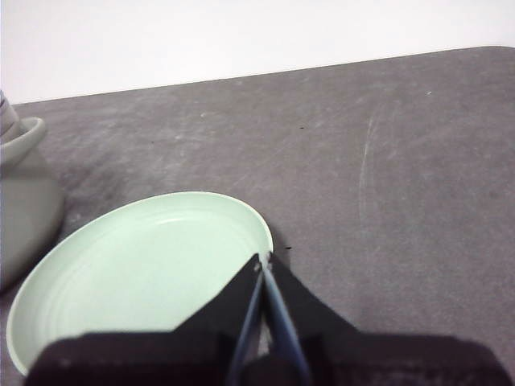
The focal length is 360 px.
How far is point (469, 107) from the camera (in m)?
0.476
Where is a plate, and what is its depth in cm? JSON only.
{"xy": [146, 264], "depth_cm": 31.6}
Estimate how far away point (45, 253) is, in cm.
34.8
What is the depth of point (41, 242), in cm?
33.3
